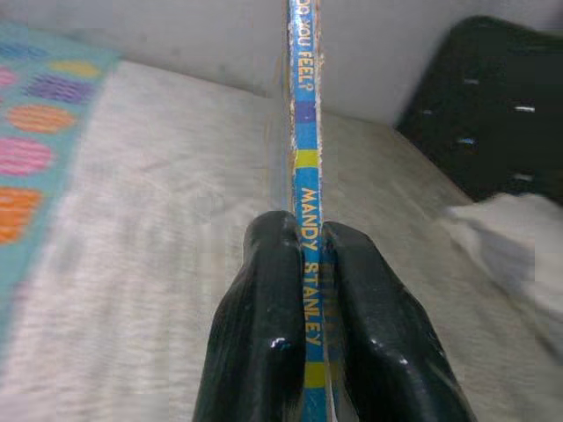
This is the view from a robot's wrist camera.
point 23,201 depth:
58.2cm
dist point 105,295 to point 23,201:
23.8cm
point 42,231 depth from viewpoint:
54.7cm
lens-to-point 105,295 distance:
49.7cm
point 137,262 range from camera:
56.1cm
